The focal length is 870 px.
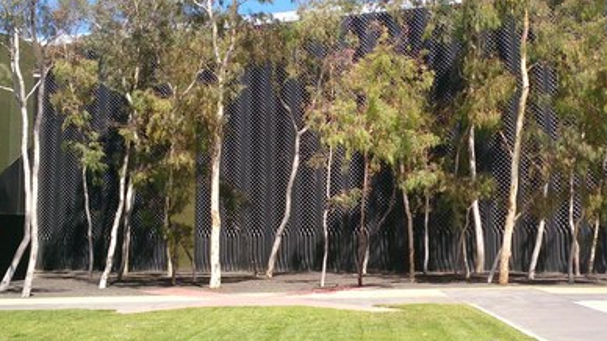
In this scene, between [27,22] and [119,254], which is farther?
[119,254]

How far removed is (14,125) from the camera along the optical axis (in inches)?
1468

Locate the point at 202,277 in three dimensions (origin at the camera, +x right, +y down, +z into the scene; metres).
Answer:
(-4.08, 4.34, 35.80)

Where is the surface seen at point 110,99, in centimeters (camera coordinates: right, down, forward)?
(-890, -330, 4056)

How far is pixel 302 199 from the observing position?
3692 centimetres

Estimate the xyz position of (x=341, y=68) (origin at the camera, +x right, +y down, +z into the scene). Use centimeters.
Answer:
(140, -373, 3153)

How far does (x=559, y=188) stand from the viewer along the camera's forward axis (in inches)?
1162

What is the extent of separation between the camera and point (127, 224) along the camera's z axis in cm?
3419

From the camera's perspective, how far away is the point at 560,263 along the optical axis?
32571 millimetres

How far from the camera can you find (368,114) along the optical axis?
84.3ft

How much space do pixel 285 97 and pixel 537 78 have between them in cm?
1062

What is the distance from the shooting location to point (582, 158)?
27748 mm

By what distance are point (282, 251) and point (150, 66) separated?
35.3 ft

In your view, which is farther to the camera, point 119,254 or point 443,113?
point 119,254

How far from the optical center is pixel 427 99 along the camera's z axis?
32.4 meters

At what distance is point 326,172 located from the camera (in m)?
36.2

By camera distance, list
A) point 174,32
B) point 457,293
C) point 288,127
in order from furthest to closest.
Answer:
1. point 288,127
2. point 174,32
3. point 457,293

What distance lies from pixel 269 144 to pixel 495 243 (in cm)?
1054

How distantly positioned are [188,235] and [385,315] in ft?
57.7

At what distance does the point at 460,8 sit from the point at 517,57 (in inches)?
219

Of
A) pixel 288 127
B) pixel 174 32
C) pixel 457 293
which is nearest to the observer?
pixel 457 293

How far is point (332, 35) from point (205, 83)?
194 inches

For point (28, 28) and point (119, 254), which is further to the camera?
point (119, 254)
